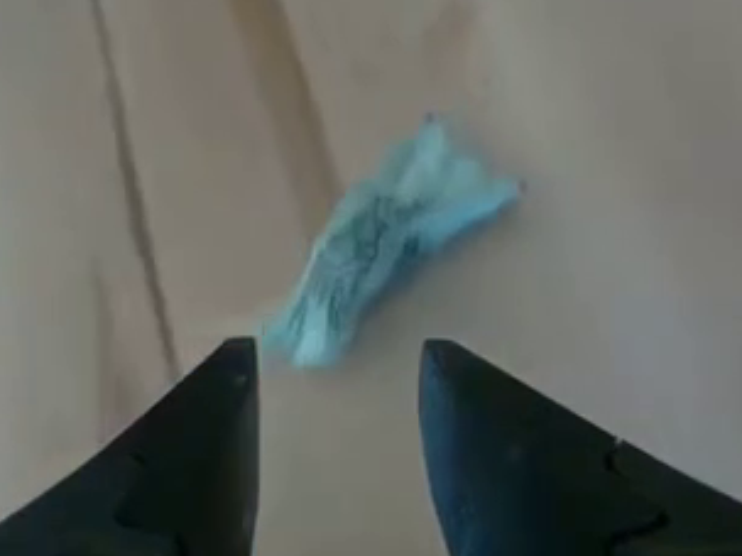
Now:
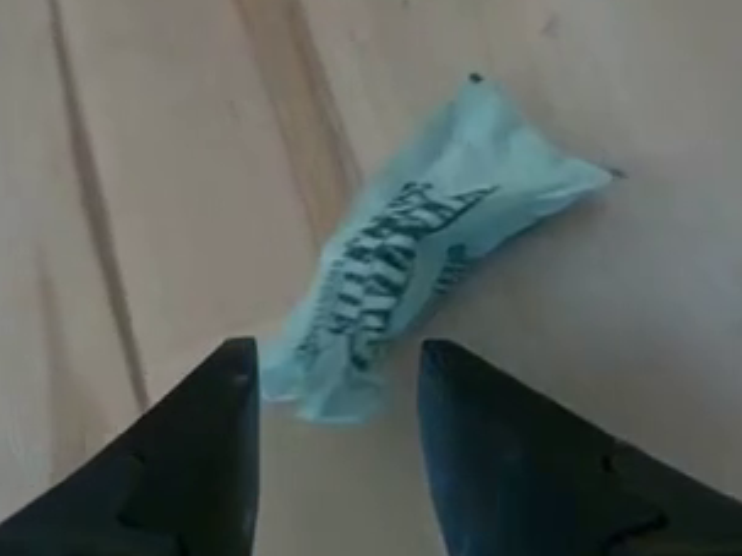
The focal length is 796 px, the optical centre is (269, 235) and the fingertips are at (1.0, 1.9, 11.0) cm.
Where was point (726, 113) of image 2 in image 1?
[608, 149]
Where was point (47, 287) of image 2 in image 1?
[98, 281]
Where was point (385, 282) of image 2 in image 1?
[356, 266]
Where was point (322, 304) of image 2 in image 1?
[310, 283]
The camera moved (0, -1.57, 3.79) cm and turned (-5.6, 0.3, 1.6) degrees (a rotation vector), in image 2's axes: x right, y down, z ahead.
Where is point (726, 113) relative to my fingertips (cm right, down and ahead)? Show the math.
Match in image 1: (608, 149)
Lens distortion: small
Without the rotation = (608, 149) rotated by (5.6, -0.3, -1.6) degrees = (605, 60)
Disparity in x = 605 - 726 = -121 px
Pixels from centre = 605 - 269 = 336 px
Depth = (focal length * move right - pixels from centre * move ahead) / disparity = (796 * 0 - 336 * 3.79) / (-121) = (0 - 1273.44) / (-121) = -1273.44 / (-121) = 10.5 cm
Right of the camera = (x - centre x) * depth / focal length = (726 - 269) * 10.5 / 796 = 6.0 cm
Down from the camera = (y - centre y) * depth / focal length = (113 - 235) * 10.5 / 796 = -1.6 cm
From the fingertips = (right, down, depth) - fingertips = (6.0, -1.6, 10.5) - (1.0, 1.9, 11.0) = (5.0, -3.5, -0.5) cm
Would closing now pinch that exact spot? no
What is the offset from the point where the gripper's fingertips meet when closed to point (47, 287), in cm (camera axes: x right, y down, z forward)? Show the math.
Match in image 1: (98, 281)
Lens distortion: small
Without the rotation = (98, 281) rotated by (5.6, -0.3, -1.6) degrees = (94, 208)
Disparity in y = 208 - 287 = -79 px
Pixels from centre = 208 - 235 = -27 px
Depth = (focal length * move down - pixels from centre * move ahead) / disparity = (796 * (-1.57) - (-27) * 3.79) / (-79) = (-1249.72 - (-102.33)) / (-79) = -1147.39 / (-79) = 14.5 cm
Right of the camera = (x - centre x) * depth / focal length = (47 - 269) * 14.5 / 796 = -4.0 cm
Down from the camera = (y - centre y) * depth / focal length = (287 - 235) * 14.5 / 796 = 0.9 cm
From the fingertips = (right, down, depth) - fingertips = (-4.0, 0.9, 14.5) - (1.0, 1.9, 11.0) = (-5.0, -1.0, 3.5) cm
Would closing now pinch that exact spot? no
